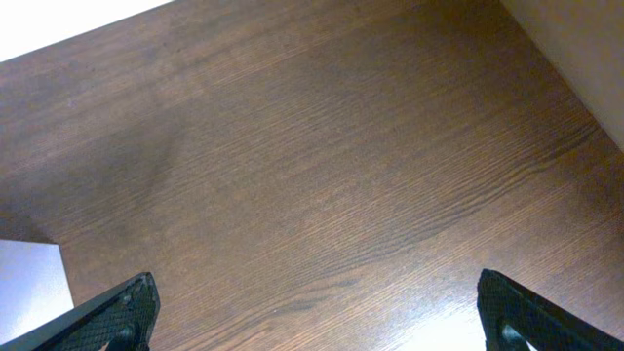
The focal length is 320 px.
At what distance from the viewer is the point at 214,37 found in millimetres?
410

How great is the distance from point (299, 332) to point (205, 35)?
374 mm

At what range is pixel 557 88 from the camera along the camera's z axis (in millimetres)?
416

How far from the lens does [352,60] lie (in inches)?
16.17

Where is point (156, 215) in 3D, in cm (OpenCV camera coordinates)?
(-16.5, 4.5, 34.1)

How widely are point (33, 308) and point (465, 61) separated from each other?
53.9 cm

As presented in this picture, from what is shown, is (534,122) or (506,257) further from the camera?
(534,122)

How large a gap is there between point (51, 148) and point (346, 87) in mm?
352

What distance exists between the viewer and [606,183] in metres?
0.380

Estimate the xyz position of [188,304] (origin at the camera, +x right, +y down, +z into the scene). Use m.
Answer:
(-0.122, 0.132, 0.318)

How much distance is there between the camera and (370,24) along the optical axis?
1.407ft

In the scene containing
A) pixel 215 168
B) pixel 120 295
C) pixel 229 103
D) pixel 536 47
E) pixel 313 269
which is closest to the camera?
pixel 120 295

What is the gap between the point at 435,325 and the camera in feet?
1.065

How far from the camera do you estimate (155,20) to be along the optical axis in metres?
0.412

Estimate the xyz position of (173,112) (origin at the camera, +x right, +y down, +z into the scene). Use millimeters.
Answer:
(-162, -74, 376)

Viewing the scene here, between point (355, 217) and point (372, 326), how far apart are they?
0.112 metres

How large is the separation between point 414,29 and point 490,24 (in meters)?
0.112

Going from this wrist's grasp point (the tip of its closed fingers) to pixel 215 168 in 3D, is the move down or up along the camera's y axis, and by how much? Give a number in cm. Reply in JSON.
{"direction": "up", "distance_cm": 4.2}

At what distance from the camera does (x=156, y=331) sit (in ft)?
1.015

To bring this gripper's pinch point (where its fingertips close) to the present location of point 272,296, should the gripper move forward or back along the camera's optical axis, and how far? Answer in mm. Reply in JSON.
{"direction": "forward", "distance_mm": 229}

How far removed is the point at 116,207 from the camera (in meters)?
0.341

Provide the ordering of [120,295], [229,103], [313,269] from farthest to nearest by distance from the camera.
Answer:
[229,103] → [313,269] → [120,295]

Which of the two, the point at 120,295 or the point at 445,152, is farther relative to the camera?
the point at 445,152

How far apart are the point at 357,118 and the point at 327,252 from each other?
0.537 feet

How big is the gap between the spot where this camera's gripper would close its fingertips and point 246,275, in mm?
253

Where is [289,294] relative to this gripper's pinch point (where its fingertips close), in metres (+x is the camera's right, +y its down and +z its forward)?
(-0.020, 0.090, 0.231)

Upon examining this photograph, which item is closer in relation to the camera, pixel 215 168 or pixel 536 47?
pixel 215 168
